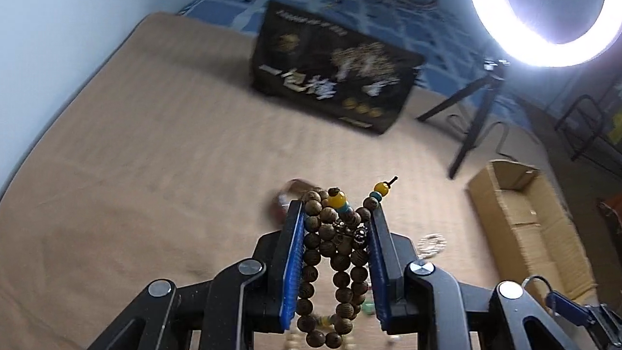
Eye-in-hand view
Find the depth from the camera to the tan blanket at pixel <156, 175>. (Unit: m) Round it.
0.29m
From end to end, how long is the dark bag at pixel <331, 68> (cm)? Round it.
23cm
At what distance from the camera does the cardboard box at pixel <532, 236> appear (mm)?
405mm
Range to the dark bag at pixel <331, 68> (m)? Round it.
0.41m
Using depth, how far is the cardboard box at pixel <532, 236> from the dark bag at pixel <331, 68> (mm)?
436mm
